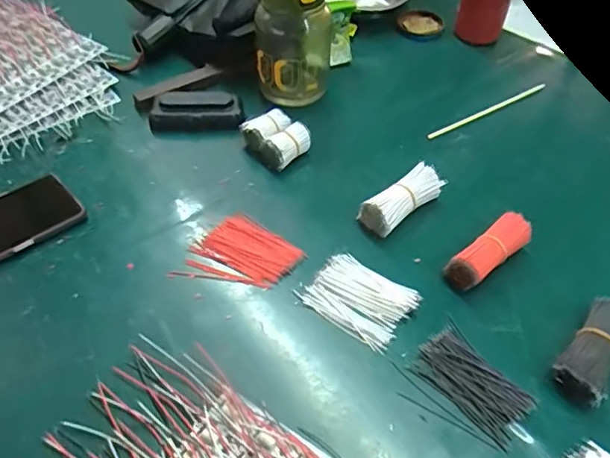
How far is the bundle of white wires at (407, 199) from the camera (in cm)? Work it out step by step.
Edges: (364, 227), (436, 172)
Actual size: about 9.1 cm
Size in pixels = sqrt((436 - 364)^2 + (227 - 172)^2) = 91 px
Focal length: about 520 px
Distance from the camera = focal length * actual size / size in pixels = 520 * 9.1 / 91 = 52.0 cm
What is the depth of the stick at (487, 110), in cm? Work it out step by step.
Edges: (427, 138), (545, 85)
Actual size: about 15.9 cm
Size in pixels = sqrt((545 - 427)^2 + (138 - 85)^2) = 129 px
Distance from the camera = focal length * actual size / size in pixels = 520 * 15.9 / 129 = 64.1 cm
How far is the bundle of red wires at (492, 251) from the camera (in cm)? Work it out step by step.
Edges: (449, 284), (526, 219)
Actual size: about 9.4 cm
Size in pixels = sqrt((526 - 449)^2 + (284 - 219)^2) = 101 px
Distance from the camera = focal length * actual size / size in pixels = 520 * 9.4 / 101 = 48.4 cm
